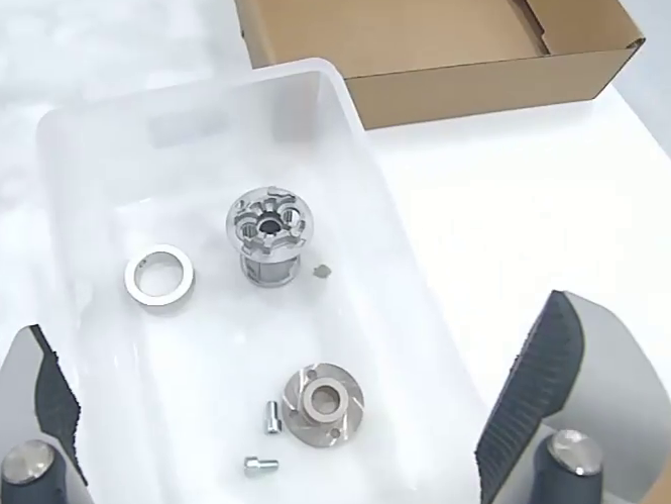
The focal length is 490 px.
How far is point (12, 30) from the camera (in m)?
0.47
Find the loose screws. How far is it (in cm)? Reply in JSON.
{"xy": [263, 466], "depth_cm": 30.7}
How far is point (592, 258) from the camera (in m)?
0.39
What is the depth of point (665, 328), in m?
0.36
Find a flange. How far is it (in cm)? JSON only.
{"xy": [327, 407], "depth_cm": 32.5}
